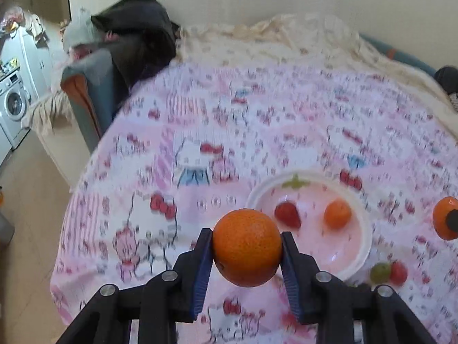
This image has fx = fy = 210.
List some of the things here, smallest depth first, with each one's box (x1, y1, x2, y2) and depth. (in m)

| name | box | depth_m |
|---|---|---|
| red strawberry | [390, 261, 408, 286] | 0.224 |
| green fruit | [370, 262, 391, 284] | 0.232 |
| pink plate | [246, 171, 372, 280] | 0.280 |
| red strawberry | [274, 201, 301, 229] | 0.296 |

